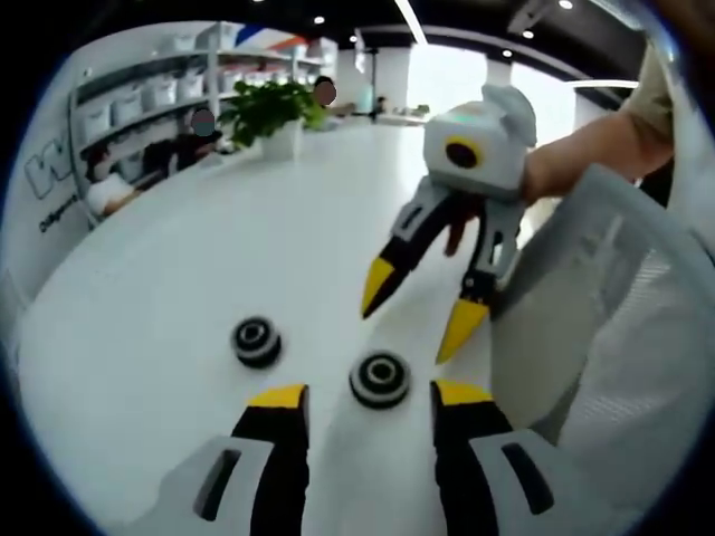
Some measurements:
whats closer to the camera the point at (345, 308) or the point at (494, 174)
=> The point at (494, 174)
Which is nearer in depth, the point at (315, 337) or the point at (348, 185)?
=> The point at (315, 337)
Tell me if the point at (175, 222) is nearer to the camera than 20 centimetres.
=> Nope
What is the range offset of the point at (365, 206) behind the point at (370, 395)?
=> 24.8 centimetres
If you stretched a string from the point at (348, 185) straight to the point at (370, 395), how long would it be?
=> 42.1 centimetres
How far apart are the point at (494, 174) and the point at (365, 206) in real space, point to point?
=> 27.9 centimetres
